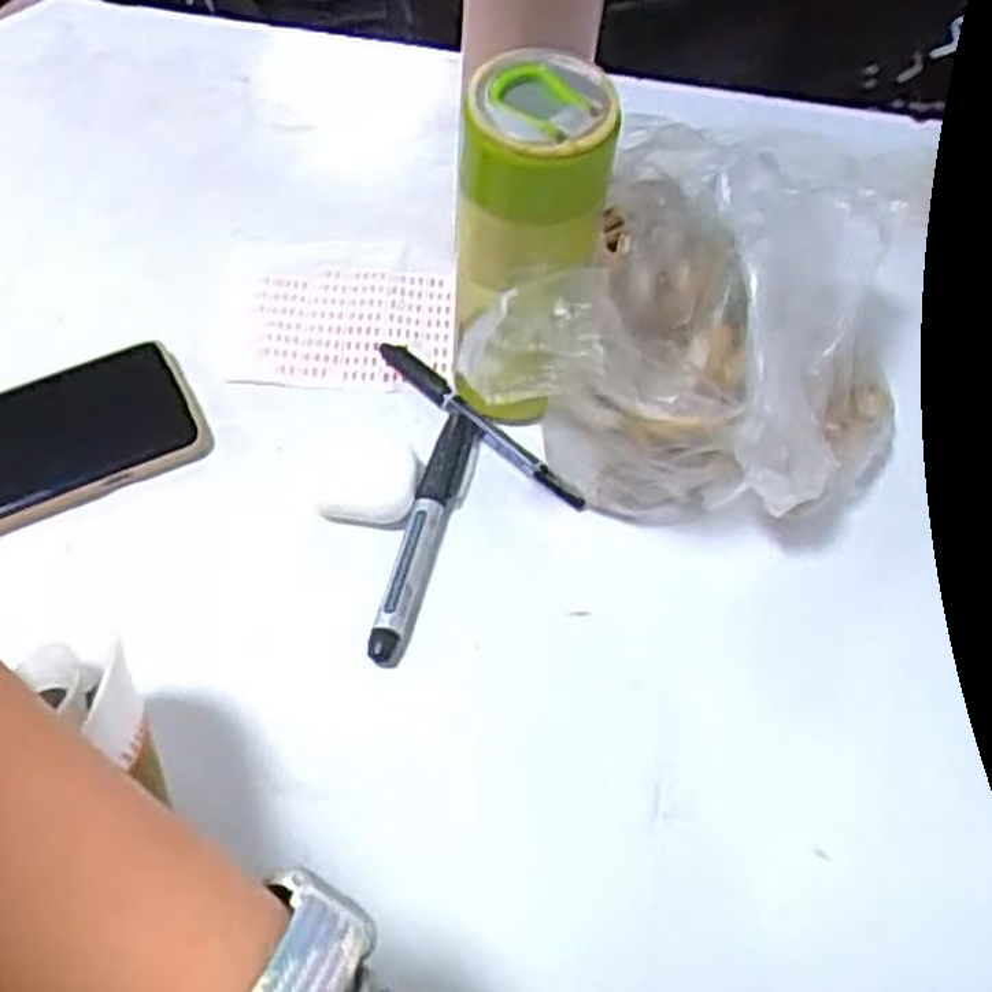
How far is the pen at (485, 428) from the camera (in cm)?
55.4
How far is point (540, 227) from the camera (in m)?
0.461
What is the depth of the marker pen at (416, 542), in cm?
51.5
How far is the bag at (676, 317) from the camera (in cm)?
52.6
